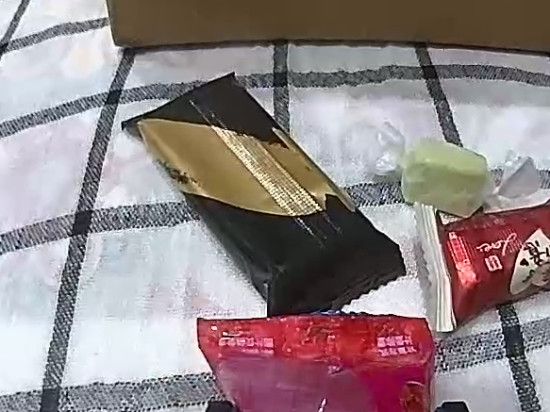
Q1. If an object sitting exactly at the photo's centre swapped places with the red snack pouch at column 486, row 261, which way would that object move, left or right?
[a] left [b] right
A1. [b] right

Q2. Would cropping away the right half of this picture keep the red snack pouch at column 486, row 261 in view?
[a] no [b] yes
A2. [a] no

